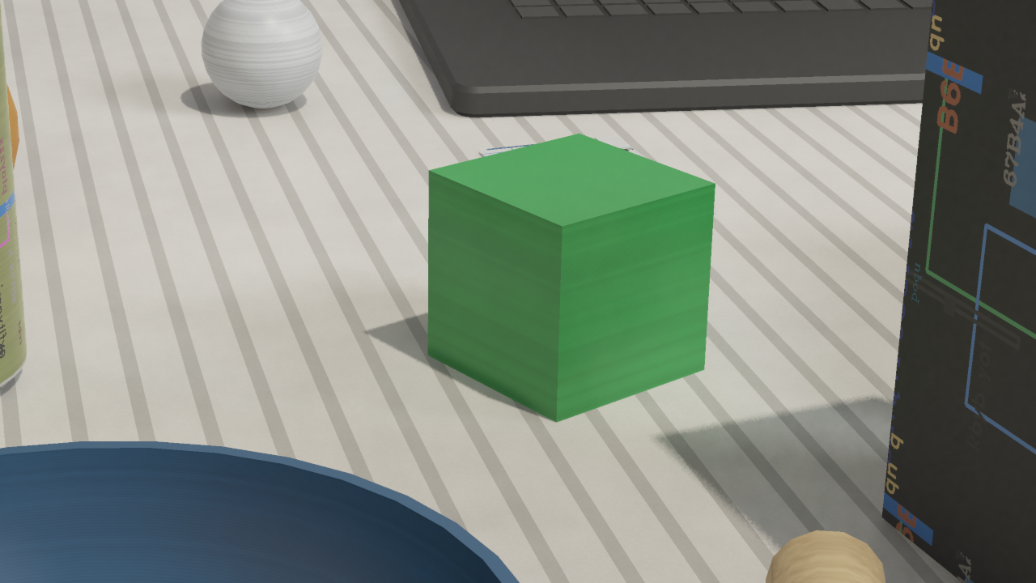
Give the depth of the spot at x=135, y=157 relative to the camera. Tell me briefly. -> Roughly 0.717 m from the viewpoint.
Tell me how far into the scene the cube at x=569, y=273 sits, measured from the camera. Tell me briefly. -> Around 0.514 m.
Report the depth value at the spot at x=763, y=29. Tell me briefly. -> Its depth is about 0.849 m.
Please verify whether the lens is less than 2 m from the ball at x=261, y=50. Reply YES or NO. -> YES
what is distance of the spot at x=643, y=194 to the camera
Tell me briefly. -> That's 0.530 m.
How far is the spot at x=685, y=351 from where the picture was taken? Tell me briefly. -> Close to 0.552 m.
Which one is more distant from the lens: the spot at x=49, y=451 or the spot at x=462, y=87? Tell me briefly. -> I think the spot at x=462, y=87.
Checking: how far is the spot at x=14, y=529 from my camera right now? Tell me briefly. -> Somewhere near 0.401 m.
